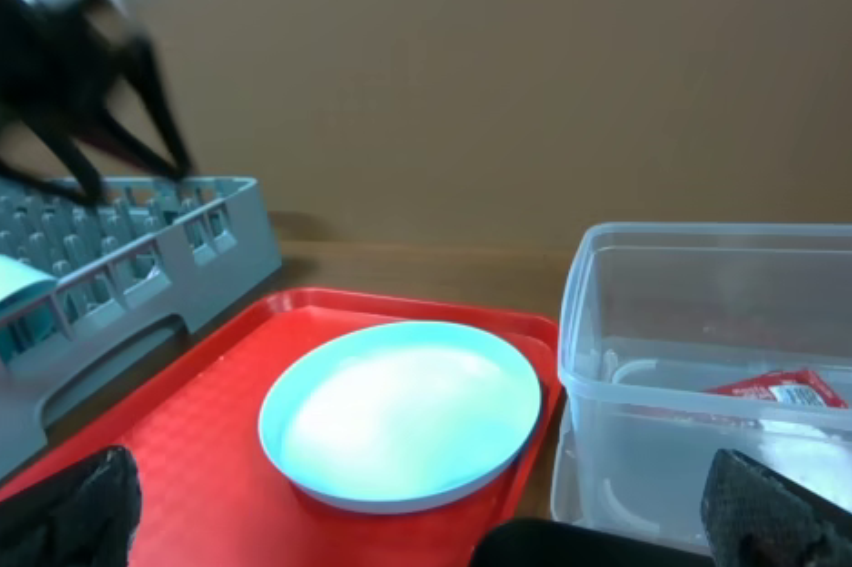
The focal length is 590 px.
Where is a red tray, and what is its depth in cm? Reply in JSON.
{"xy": [235, 531], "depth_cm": 32.6}
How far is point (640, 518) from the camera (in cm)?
28.4
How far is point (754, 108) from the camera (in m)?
0.501
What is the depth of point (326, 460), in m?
0.364
